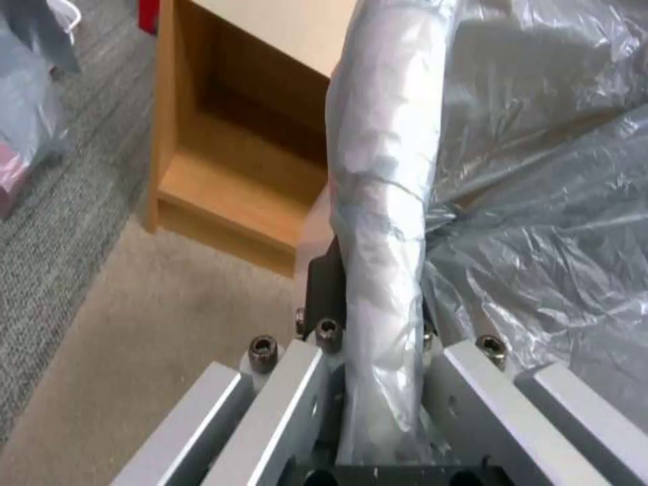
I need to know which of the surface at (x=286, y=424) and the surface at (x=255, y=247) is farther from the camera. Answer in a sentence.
In this photo, of the surface at (x=286, y=424) and the surface at (x=255, y=247), the more distant one is the surface at (x=255, y=247).
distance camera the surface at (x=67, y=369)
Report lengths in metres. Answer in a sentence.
In camera coordinates, the surface at (x=67, y=369) has a depth of 0.365m.
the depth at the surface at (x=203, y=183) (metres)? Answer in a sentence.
In camera coordinates, the surface at (x=203, y=183) has a depth of 0.504m.
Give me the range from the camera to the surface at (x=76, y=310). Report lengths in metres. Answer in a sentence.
From the viewpoint of this photo, the surface at (x=76, y=310) is 0.401m away.
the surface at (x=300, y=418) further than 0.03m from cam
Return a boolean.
true
